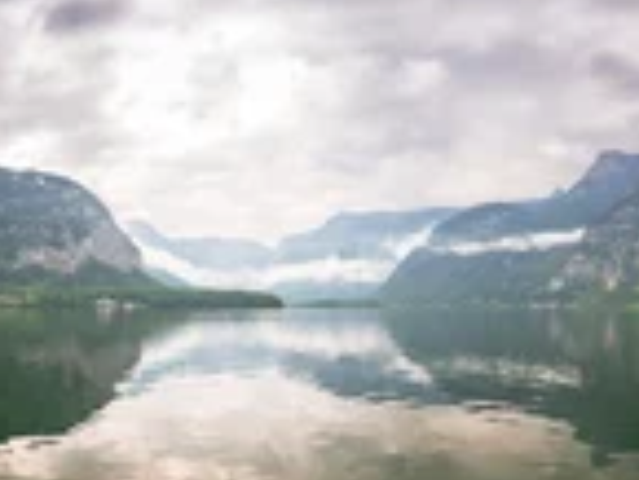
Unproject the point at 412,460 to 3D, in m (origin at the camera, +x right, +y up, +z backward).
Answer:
(1.94, -4.46, -23.49)

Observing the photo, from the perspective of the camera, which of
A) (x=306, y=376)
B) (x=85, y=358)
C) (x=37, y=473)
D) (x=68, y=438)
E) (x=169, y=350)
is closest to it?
(x=37, y=473)

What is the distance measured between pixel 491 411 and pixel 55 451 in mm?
13595

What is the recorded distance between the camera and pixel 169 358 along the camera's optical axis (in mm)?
62295

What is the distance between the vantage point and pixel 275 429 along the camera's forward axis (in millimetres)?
29218

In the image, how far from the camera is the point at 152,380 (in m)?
46.2

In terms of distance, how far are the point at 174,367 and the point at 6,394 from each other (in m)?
16.6

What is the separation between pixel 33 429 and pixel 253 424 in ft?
17.8

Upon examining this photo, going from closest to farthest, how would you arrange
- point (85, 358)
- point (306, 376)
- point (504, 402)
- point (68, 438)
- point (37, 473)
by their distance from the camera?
point (37, 473)
point (68, 438)
point (504, 402)
point (306, 376)
point (85, 358)

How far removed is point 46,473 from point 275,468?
4.18 meters

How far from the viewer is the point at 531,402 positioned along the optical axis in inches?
1422

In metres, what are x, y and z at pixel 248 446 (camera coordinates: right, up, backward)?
(-1.46, -4.55, -25.84)

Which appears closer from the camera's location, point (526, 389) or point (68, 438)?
point (68, 438)

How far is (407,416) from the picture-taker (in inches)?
1268

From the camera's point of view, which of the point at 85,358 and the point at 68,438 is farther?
the point at 85,358

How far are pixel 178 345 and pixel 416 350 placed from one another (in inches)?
645

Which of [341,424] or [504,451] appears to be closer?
[504,451]

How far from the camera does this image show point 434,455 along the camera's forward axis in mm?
24148

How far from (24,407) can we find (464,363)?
29.1 metres

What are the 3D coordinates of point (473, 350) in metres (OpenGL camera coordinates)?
(10.10, -7.05, -74.11)

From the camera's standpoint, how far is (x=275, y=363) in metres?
58.6

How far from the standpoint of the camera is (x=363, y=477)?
838 inches

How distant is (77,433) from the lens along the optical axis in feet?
90.9
